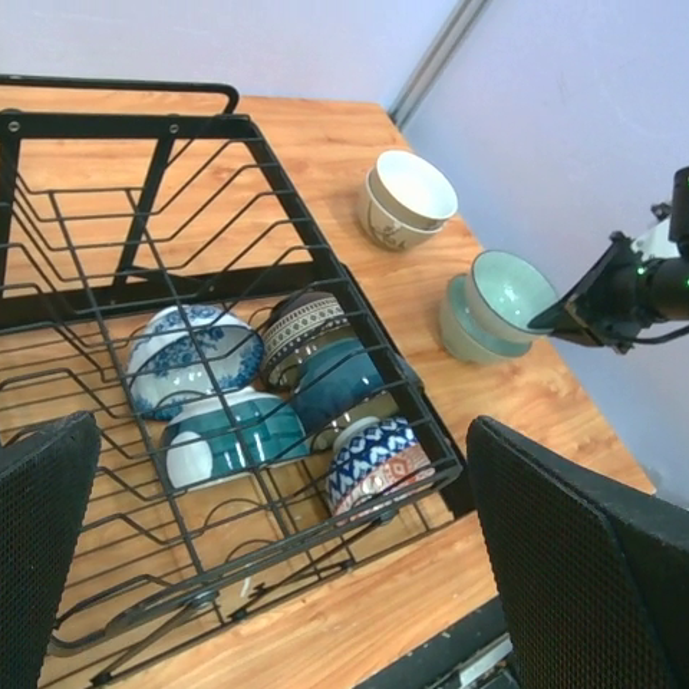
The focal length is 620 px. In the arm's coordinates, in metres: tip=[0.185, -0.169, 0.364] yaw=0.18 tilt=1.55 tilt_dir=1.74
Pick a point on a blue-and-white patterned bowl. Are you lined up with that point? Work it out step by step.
Blue-and-white patterned bowl: pixel (167, 369)
Spot straight below the gripper: (70, 685)
Gap right in the image ~ 0.016 m
Gap up in the image ~ 0.215 m
Image right, in the arm's axes = (cos(yaw), sin(yaw)) = (cos(0.18), sin(0.18)) = (0.984, 0.179)
Image up, in the arm's axes = (-sin(yaw), cos(yaw)) = (-0.179, 0.984)
Move = gap right * image right + gap up * image up = 0.016 * (0.984, 0.179) + 0.215 * (-0.179, 0.984) = (-0.023, 0.214) m
Target = tip + move = (0.185, -0.169) + (-0.023, 0.214) = (0.162, 0.045) m
Length of the move = sqrt((-0.023)**2 + 0.214**2) = 0.215 m
Lined up (within 0.02 m)? 0.215 >= 0.02, so no
